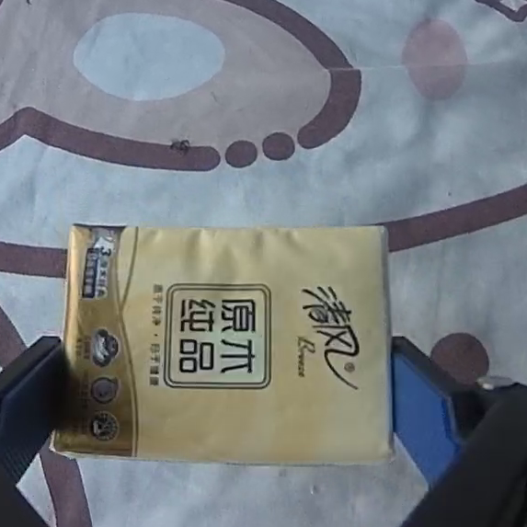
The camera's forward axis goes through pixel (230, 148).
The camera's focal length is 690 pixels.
Could you estimate the x, y, z coordinates of the yellow tissue pack relative to the camera? I'd like them in inches, and the axes are x right, y down, z forward.

(-0.1, 1.2, 5.5)

